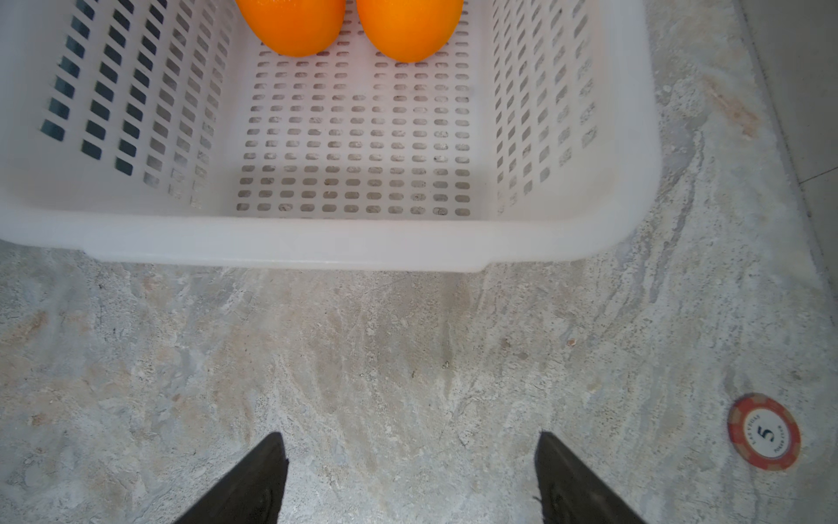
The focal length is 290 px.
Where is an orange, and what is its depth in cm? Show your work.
Pixel: (298, 26)
Edges: (251, 28), (340, 28)
Apparent size = 340 − 251 = 89 px
Actual size ≈ 6.1 cm
Depth = focal length × actual size ÷ apparent size = 290 × 6.1 ÷ 89 = 19.9 cm
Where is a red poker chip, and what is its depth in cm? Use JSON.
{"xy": [752, 413], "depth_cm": 18.5}
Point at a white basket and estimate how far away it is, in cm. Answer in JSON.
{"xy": [181, 144], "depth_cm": 19.0}
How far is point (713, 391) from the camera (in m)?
0.191
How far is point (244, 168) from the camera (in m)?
0.220
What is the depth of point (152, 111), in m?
0.174
